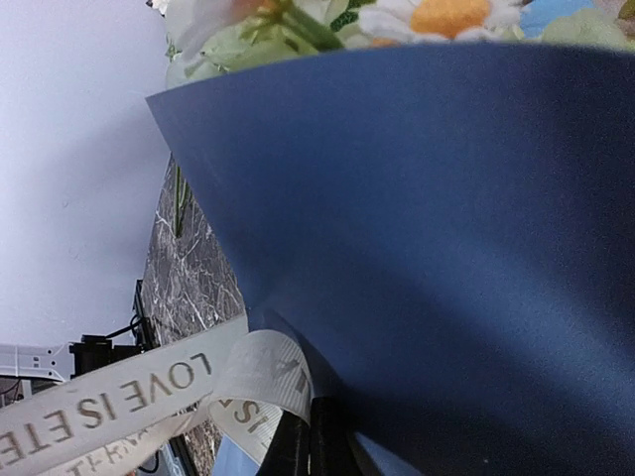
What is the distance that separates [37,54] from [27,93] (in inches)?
2.86

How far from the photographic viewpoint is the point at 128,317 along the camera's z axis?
720 mm

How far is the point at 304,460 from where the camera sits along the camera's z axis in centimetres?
6.5

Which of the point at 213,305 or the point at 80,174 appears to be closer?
the point at 213,305

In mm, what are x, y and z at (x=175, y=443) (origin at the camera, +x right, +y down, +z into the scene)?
(-200, 308, 420)

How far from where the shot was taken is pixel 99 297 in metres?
0.658

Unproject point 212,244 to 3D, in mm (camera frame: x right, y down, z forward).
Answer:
(-102, 6, 354)

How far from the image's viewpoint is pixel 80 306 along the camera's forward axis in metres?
0.636

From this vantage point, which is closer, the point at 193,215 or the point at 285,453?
the point at 285,453

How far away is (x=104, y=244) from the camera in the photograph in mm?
618

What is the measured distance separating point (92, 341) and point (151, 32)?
1.832 ft

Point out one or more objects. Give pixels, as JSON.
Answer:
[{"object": "dark blue paper", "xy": [446, 228]}]

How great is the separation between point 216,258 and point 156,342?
0.287 meters

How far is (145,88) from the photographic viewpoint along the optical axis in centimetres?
54.2

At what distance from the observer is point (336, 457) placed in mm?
62

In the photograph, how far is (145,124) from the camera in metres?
0.568

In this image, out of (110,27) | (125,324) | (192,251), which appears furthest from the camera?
(125,324)

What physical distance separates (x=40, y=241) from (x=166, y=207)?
30.0 cm
